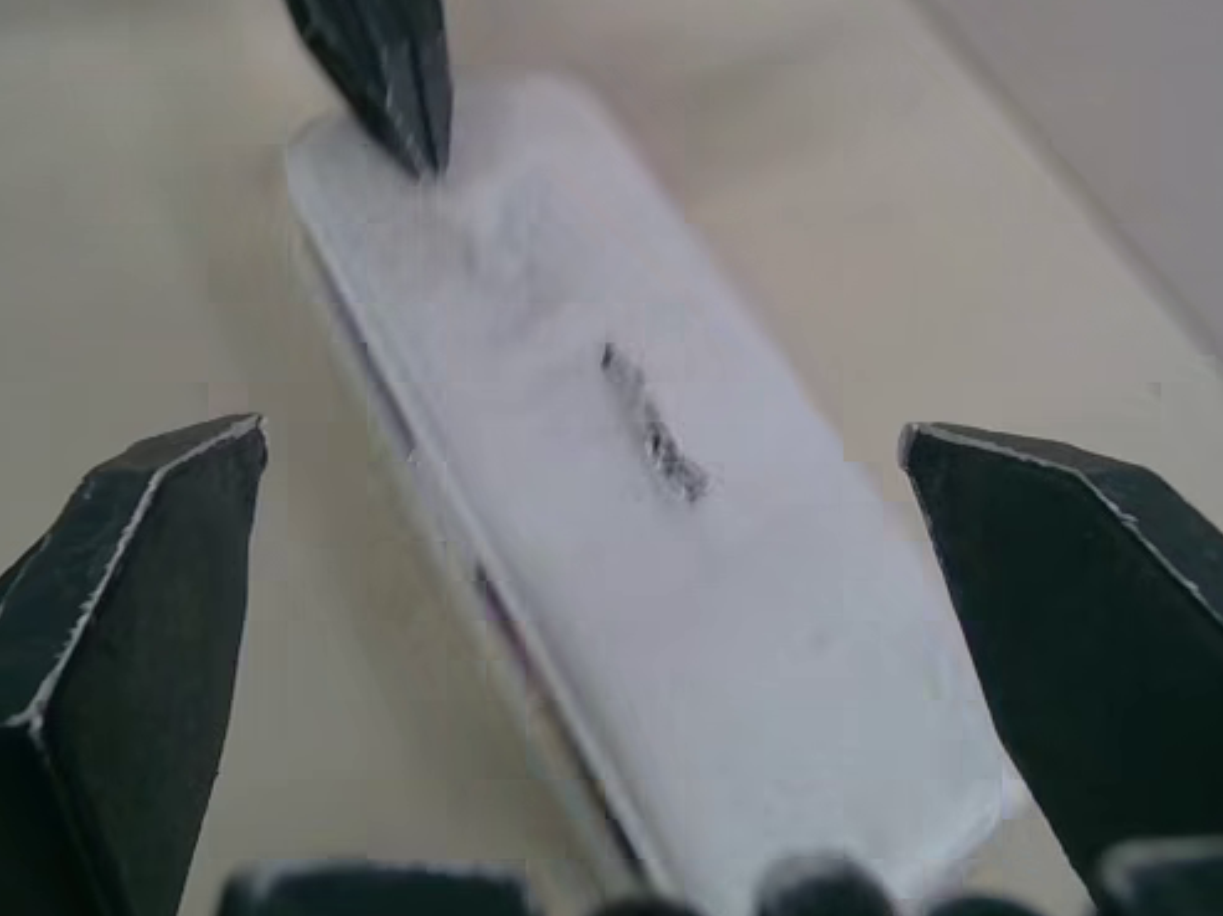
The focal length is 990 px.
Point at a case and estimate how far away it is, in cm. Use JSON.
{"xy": [653, 569], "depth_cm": 18.9}
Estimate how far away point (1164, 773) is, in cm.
6.7
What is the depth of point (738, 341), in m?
0.215
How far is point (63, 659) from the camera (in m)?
0.060
